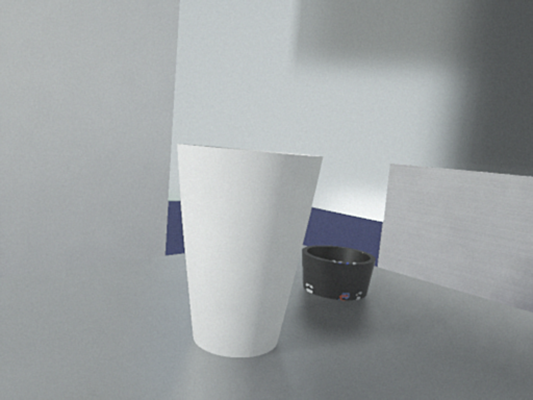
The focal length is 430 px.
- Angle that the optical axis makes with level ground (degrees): 7 degrees
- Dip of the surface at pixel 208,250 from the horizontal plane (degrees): 82 degrees
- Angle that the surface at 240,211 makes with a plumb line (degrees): 8 degrees
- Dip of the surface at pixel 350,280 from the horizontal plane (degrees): 83 degrees
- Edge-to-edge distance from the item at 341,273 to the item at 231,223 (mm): 75 millimetres
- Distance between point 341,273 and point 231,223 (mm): 158 millimetres
